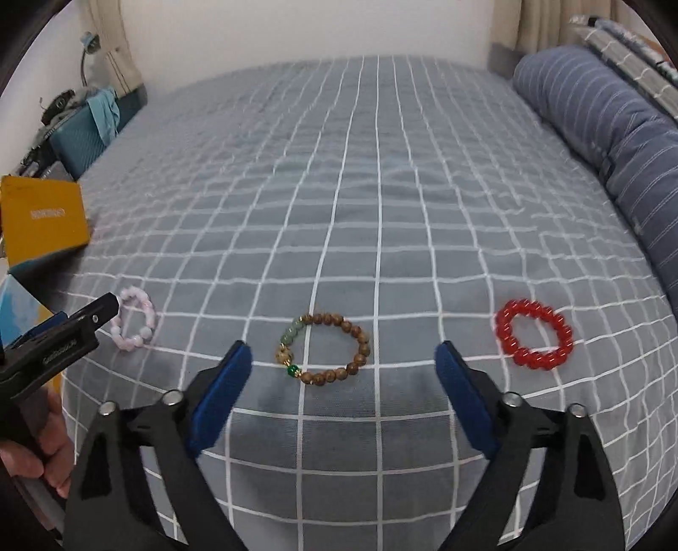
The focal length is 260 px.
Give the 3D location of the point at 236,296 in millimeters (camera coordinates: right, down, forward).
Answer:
(-94, 17, 211)

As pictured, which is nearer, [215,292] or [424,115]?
[215,292]

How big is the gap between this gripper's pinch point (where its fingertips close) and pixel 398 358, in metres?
0.059

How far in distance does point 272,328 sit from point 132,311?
0.549 ft

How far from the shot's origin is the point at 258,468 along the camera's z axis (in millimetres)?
127

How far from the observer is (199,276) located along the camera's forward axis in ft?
0.745

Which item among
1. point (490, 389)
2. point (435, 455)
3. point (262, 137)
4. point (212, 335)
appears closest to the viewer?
point (490, 389)

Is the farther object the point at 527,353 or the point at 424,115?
the point at 424,115

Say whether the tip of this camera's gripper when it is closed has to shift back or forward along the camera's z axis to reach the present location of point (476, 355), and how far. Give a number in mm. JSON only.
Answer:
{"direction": "forward", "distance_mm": 39}

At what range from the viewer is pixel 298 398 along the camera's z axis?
0.157 m

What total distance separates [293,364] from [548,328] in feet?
0.702

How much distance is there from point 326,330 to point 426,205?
0.184m

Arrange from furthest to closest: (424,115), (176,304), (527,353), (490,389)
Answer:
(424,115), (176,304), (527,353), (490,389)

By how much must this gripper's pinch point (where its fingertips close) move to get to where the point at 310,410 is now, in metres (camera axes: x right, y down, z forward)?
(-0.024, 0.050, 0.023)

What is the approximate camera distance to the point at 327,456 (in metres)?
0.134

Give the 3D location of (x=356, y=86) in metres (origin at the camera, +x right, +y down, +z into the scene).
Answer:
(0.028, -0.494, 0.549)

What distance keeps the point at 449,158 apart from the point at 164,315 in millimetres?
418

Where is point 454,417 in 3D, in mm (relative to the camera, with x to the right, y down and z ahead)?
(72, 94, 144)

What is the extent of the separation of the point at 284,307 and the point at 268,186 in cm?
18.8

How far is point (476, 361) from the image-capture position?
0.545 ft

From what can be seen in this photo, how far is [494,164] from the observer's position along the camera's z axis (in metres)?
0.341

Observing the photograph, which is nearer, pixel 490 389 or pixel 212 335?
pixel 490 389

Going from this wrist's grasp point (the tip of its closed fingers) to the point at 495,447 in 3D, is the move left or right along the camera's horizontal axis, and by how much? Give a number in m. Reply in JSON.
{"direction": "right", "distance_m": 0.041}

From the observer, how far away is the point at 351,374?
0.166 metres

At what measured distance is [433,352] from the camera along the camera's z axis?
0.566 ft

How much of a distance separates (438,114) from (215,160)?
45.3 centimetres

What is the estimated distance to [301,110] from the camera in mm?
484
